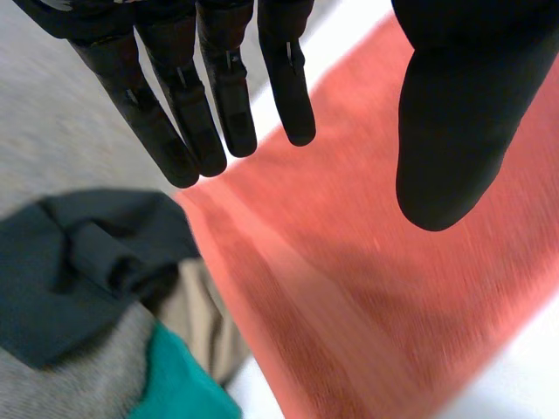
Operator: Which is the more distant of point (521, 273) and point (281, 173)? Use a full sentence.
Robot: Ranking point (521, 273) and point (281, 173) by depth, the farther comes out as point (281, 173).
Operator: Would you say the towel at (367, 289) lies more than 3 in from where the camera is? Answer yes or no.
Robot: Yes
